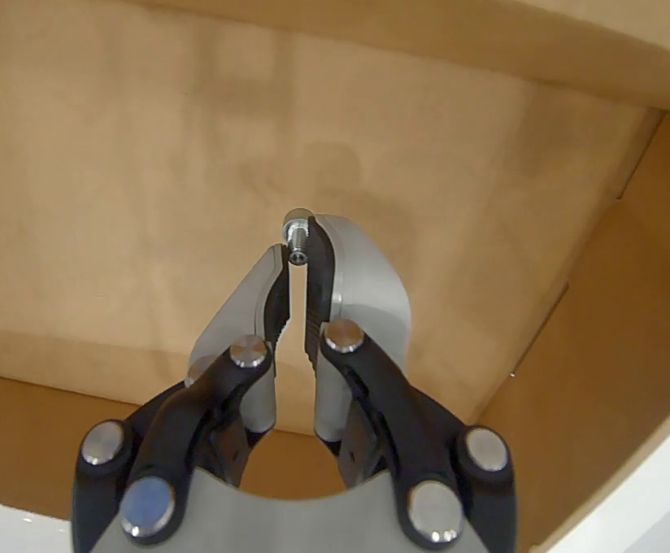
Say whether the point at (23, 156) sits closer to the lens than the point at (389, 469) does.
no
Which one's further back, the bolt at (295, 233) or the point at (75, 302)?
the point at (75, 302)
Depth ordering question: the point at (359, 294) in front of the point at (110, 491) relative to the camera?
no
